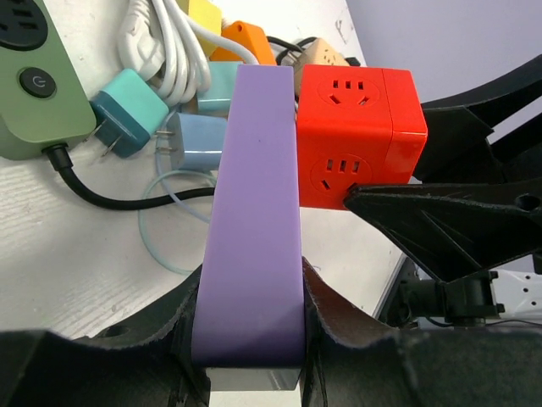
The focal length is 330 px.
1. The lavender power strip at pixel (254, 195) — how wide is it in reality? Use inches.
1.2 in
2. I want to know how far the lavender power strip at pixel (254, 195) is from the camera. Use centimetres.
12.0 cm
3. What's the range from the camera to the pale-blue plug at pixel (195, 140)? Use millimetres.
248 mm
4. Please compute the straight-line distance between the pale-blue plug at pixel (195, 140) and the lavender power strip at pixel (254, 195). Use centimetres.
14.5 cm
